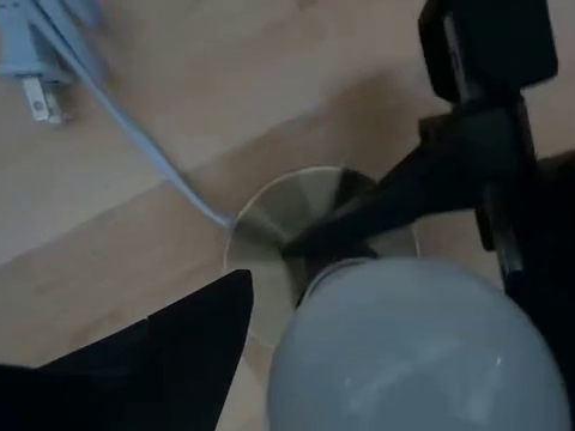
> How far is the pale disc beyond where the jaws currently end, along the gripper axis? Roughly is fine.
Approximately 0.09 metres
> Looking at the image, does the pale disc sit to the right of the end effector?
No
